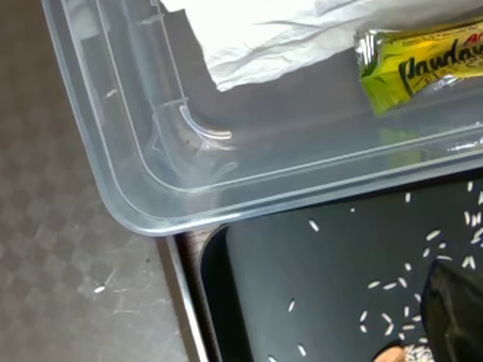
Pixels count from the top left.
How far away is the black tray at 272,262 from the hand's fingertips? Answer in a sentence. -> The gap between the jaw tips and the black tray at 272,262 is about 17.9 centimetres.
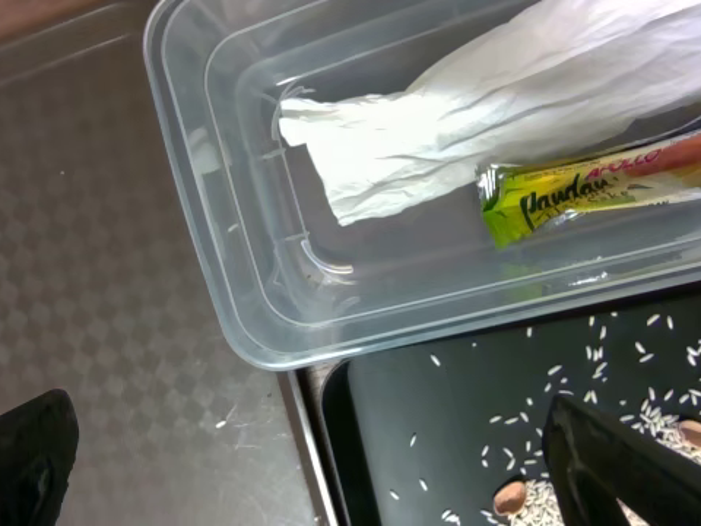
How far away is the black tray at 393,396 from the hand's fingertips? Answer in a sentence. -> The gap between the jaw tips and the black tray at 393,396 is about 17.9 centimetres.
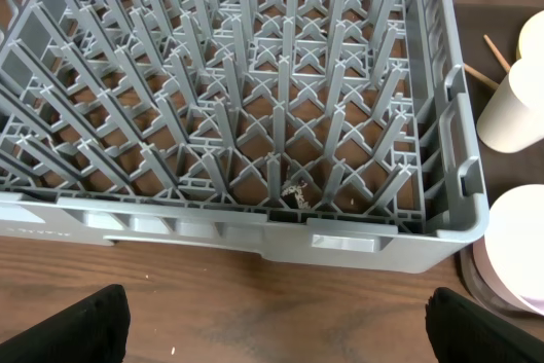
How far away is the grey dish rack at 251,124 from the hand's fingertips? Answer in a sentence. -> The gap between the jaw tips and the grey dish rack at 251,124 is about 28.7 centimetres.
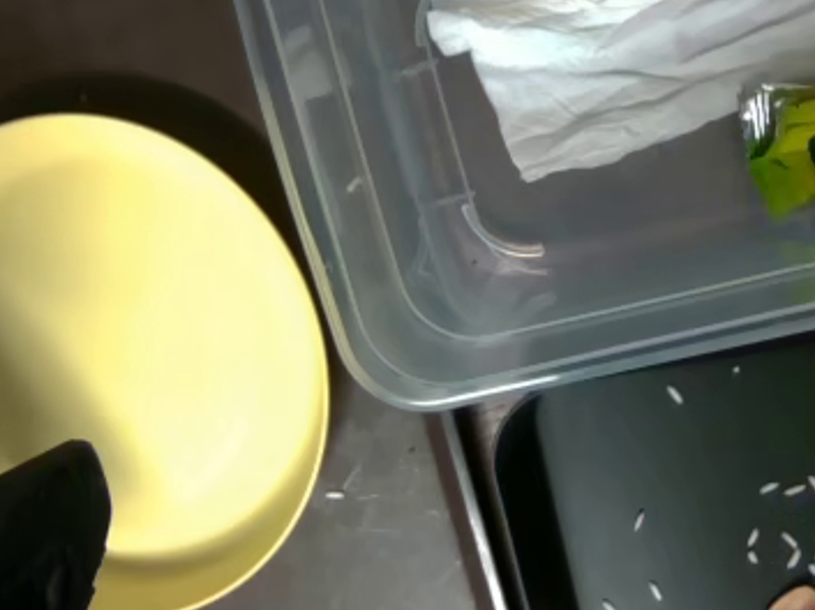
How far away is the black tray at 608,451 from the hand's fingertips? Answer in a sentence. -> The gap between the jaw tips and the black tray at 608,451 is about 17.9 centimetres.
